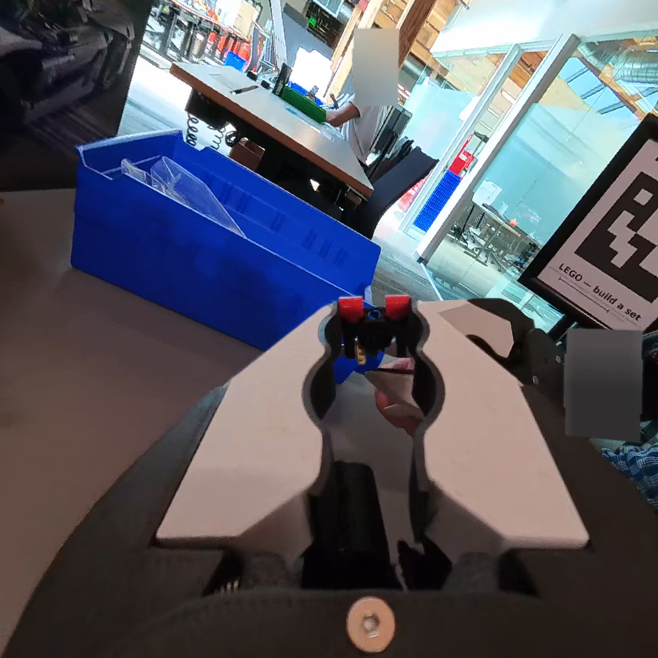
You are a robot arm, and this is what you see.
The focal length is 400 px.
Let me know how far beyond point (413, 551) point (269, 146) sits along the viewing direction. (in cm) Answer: 124 cm
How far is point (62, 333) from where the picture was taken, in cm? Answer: 31 cm
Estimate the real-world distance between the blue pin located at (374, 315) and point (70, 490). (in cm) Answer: 19 cm
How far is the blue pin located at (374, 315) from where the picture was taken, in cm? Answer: 14 cm
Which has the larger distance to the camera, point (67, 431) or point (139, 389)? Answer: point (139, 389)
